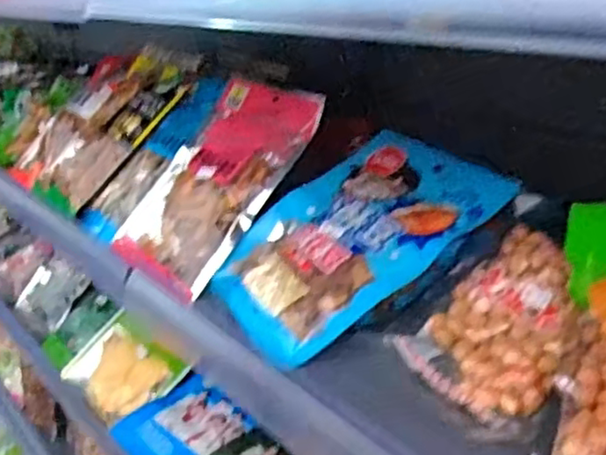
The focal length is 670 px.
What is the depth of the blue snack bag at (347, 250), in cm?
57.5
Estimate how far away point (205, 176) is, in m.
0.644
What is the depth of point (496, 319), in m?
0.457
